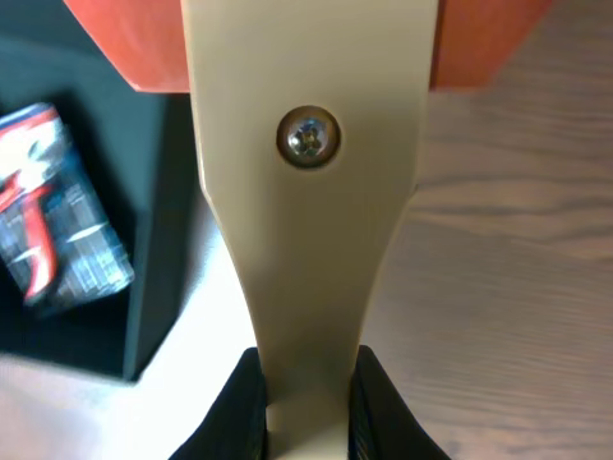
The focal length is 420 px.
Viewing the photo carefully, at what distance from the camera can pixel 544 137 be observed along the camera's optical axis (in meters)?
0.28

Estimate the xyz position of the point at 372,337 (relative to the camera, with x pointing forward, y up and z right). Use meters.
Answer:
(0.327, -0.085, 0.052)

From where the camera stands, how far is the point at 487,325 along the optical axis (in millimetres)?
319

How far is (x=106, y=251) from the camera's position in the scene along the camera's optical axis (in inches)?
11.38

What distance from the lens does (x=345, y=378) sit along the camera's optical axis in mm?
80

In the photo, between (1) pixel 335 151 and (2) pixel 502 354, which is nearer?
(1) pixel 335 151

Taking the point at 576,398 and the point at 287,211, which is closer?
the point at 287,211

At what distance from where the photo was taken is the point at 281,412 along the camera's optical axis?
8.4 centimetres

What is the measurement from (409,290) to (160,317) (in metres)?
0.18

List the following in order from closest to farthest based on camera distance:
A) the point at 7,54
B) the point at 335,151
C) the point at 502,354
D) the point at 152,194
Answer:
the point at 335,151
the point at 152,194
the point at 7,54
the point at 502,354

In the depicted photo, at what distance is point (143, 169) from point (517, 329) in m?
0.30

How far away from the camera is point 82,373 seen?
0.846 feet

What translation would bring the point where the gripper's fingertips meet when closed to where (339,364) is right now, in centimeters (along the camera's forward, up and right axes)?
(-1.6, 0.9, 0.7)

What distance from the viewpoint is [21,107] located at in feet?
0.94

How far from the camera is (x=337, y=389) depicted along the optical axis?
0.08m

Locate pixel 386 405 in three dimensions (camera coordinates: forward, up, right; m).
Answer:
(0.066, -0.028, 0.013)

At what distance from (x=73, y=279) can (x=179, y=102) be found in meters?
0.15

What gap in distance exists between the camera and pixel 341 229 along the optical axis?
0.07 metres

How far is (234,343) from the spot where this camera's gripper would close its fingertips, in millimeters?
253

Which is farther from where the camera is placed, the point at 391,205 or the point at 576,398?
the point at 576,398

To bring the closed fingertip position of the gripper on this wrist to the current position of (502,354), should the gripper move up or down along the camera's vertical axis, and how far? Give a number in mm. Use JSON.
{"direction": "down", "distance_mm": 64}

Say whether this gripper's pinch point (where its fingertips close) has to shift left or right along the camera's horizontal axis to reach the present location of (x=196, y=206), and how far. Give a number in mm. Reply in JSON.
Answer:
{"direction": "left", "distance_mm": 80}

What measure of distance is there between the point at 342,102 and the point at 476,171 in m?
0.25

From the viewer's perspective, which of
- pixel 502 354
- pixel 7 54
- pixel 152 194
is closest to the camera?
pixel 152 194

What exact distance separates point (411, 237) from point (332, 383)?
0.762 feet

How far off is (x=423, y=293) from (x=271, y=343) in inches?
10.08

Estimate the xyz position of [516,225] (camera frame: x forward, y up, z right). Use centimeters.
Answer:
(29.5, 0.3, 14.9)
